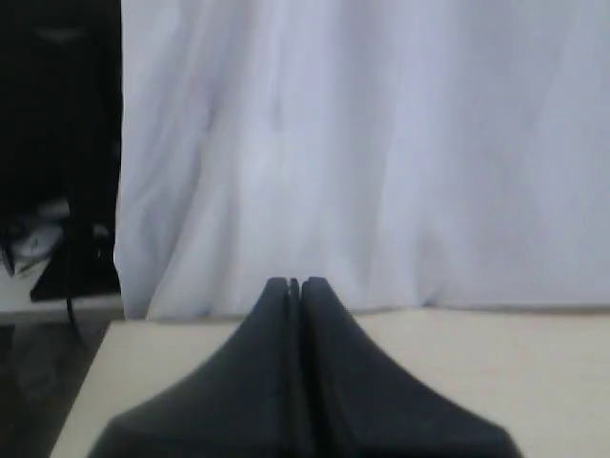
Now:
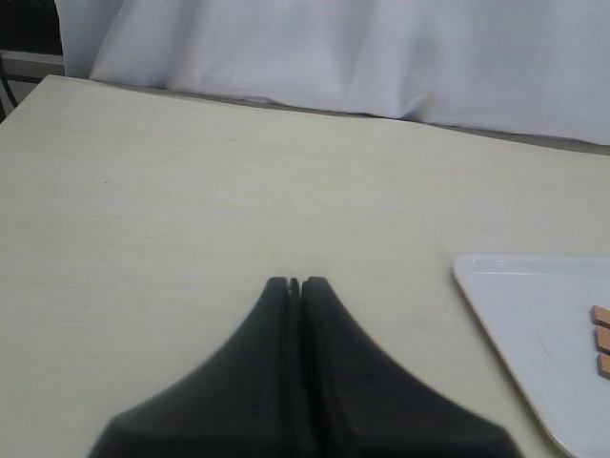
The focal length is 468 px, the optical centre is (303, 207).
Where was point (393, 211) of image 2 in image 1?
hidden
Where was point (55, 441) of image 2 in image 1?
out of view
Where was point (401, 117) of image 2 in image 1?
[419, 307]
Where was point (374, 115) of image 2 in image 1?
[394, 309]
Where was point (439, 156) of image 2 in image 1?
[461, 351]
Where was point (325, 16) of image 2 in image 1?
[336, 240]
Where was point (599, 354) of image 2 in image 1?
out of view
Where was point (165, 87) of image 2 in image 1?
[208, 315]
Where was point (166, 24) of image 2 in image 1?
[206, 267]
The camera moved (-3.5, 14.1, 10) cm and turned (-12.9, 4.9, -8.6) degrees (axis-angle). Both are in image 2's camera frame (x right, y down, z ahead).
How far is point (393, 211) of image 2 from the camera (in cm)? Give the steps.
Match in image 1: hidden, so can't triangulate
Depth ≈ 49.0 cm
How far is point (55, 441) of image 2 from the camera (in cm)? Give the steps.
Match in image 1: out of view, so can't triangulate
Depth ≈ 25.1 cm
